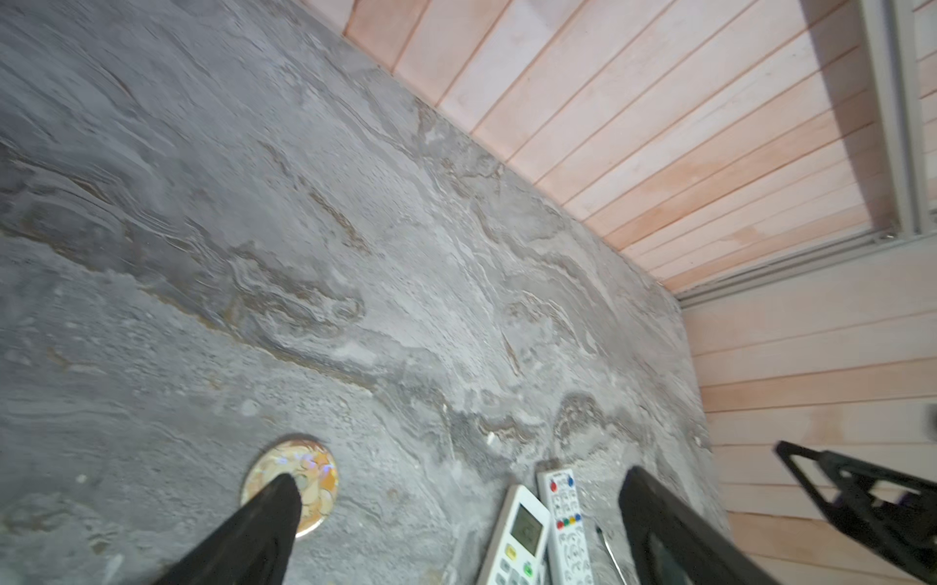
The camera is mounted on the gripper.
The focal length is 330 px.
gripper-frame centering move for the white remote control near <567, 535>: right 0.11 m, down 0.26 m
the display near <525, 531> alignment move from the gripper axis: right 0.07 m, down 0.23 m
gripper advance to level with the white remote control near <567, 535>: 0.14 m
